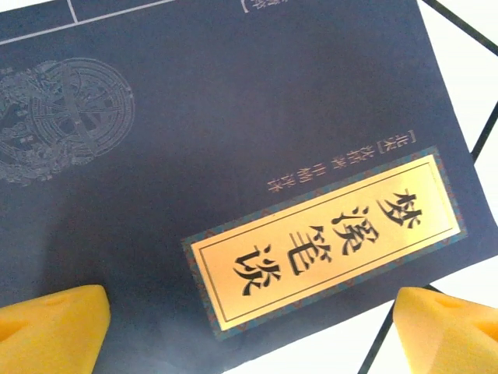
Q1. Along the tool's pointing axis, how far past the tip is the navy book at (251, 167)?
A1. 3.3 cm

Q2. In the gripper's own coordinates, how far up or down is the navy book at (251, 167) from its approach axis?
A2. up: 3.0 cm

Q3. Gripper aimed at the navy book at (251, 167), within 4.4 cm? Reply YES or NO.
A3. YES

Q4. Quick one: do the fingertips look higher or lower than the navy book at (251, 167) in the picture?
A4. lower

